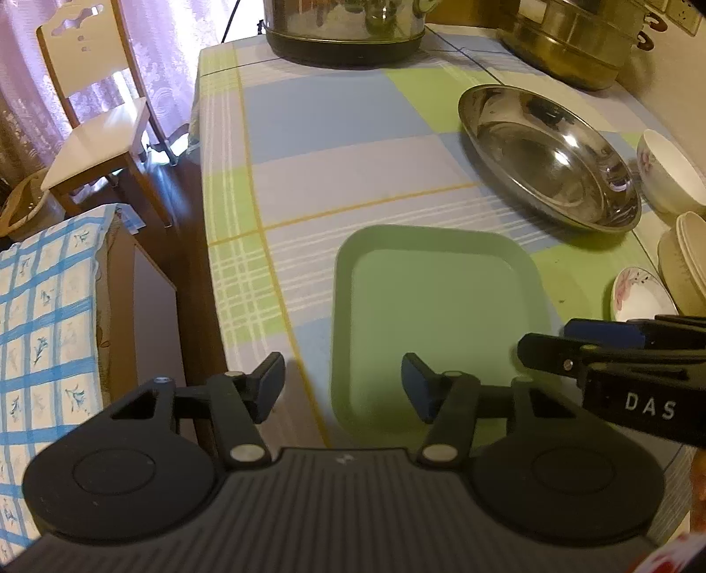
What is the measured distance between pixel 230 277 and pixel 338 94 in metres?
0.237

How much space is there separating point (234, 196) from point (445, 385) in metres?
0.208

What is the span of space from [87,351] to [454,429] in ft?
2.017

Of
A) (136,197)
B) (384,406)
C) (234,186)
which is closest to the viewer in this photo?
(384,406)

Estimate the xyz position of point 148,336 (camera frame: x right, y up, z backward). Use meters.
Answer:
(-0.497, -0.147, -0.723)

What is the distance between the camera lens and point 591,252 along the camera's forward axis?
22.6 centimetres

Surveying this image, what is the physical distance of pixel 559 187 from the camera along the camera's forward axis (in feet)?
0.840

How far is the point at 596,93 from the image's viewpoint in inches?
15.50

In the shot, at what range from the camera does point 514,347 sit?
0.182 m

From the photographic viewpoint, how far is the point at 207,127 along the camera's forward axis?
0.286 m

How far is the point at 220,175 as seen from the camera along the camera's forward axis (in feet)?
0.823

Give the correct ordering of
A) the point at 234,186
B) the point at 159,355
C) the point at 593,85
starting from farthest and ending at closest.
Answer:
1. the point at 159,355
2. the point at 593,85
3. the point at 234,186

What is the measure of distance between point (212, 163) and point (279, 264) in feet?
0.413

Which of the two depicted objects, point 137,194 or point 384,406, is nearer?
point 384,406

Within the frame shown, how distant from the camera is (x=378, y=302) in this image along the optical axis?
19.6cm

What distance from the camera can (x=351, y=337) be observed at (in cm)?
18.6

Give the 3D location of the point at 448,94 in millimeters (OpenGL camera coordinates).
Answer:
(123, 218, -330)

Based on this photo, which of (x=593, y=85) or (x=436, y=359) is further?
(x=593, y=85)

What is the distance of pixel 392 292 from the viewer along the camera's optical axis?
0.200 m

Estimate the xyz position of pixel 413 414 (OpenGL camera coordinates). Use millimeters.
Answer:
(38, -74, -165)

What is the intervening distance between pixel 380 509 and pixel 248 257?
190 millimetres

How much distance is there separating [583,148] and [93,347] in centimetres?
78.7

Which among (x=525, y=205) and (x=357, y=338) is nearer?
(x=357, y=338)
